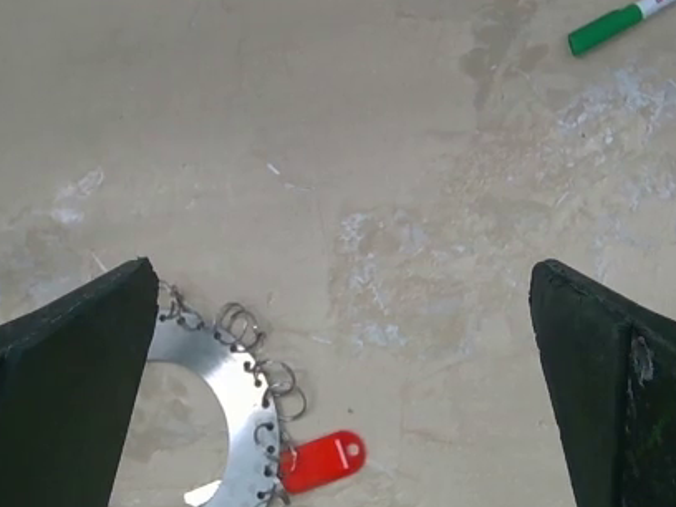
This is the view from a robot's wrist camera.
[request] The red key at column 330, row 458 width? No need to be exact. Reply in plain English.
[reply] The span of the red key at column 330, row 458 from edge to edge is 2cm.
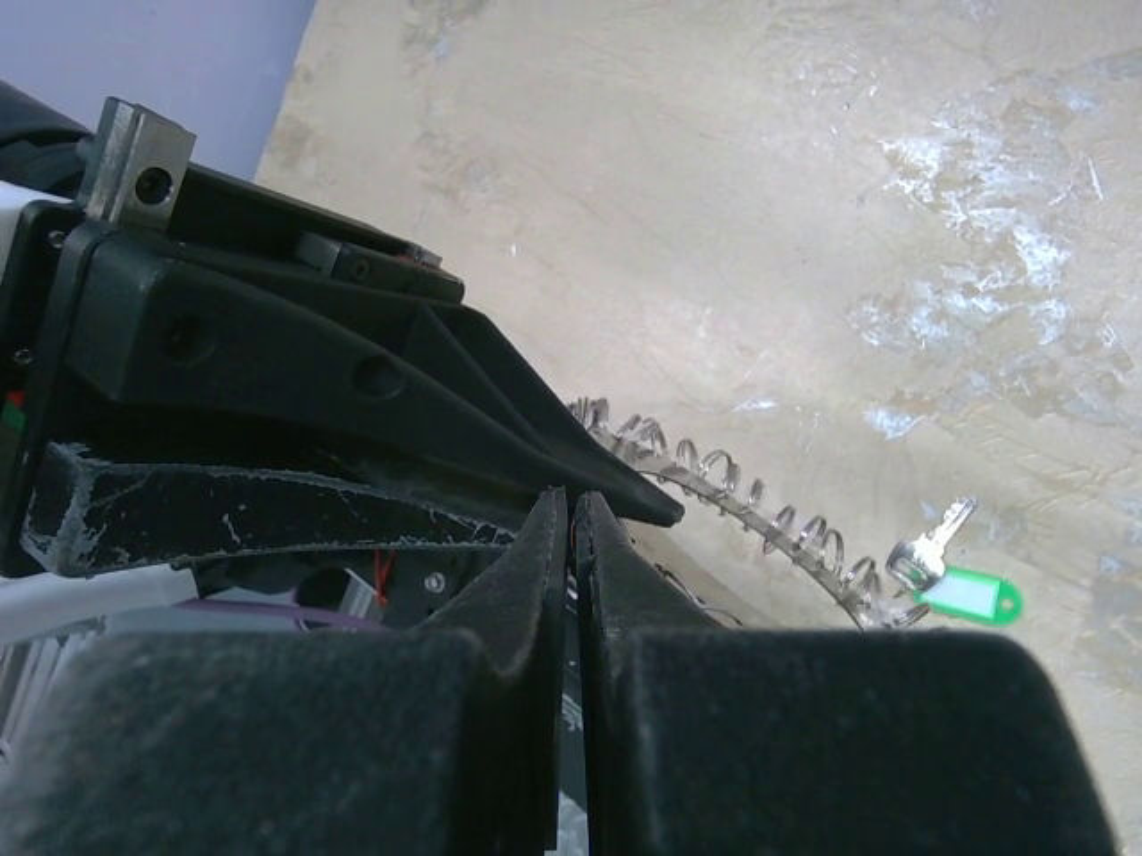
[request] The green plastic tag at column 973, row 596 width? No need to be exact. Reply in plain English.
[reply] The span of the green plastic tag at column 973, row 596 from edge to edge is 2cm.
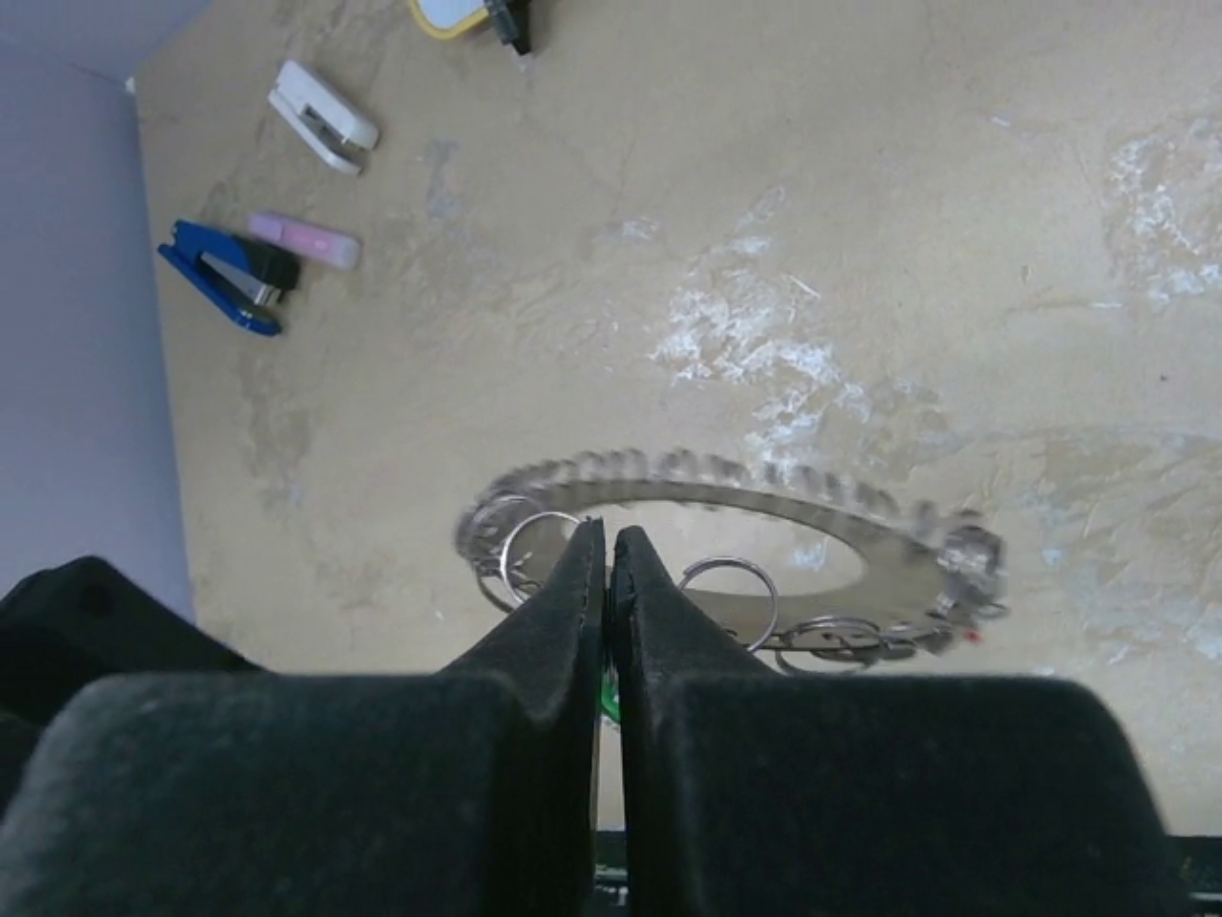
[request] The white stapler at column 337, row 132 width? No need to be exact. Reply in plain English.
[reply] The span of the white stapler at column 337, row 132 from edge to edge is 4cm.
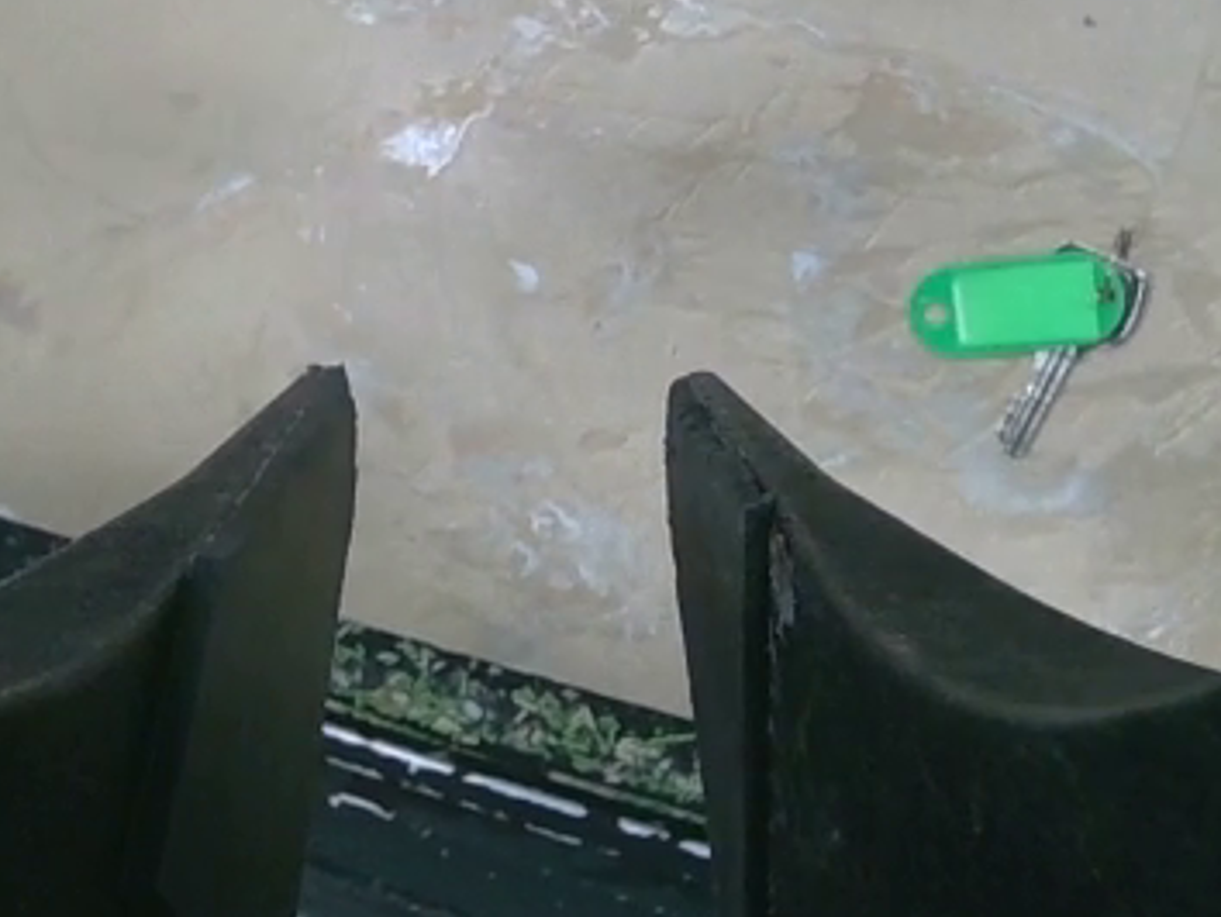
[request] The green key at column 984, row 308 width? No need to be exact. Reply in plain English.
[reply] The span of the green key at column 984, row 308 from edge to edge is 2cm.
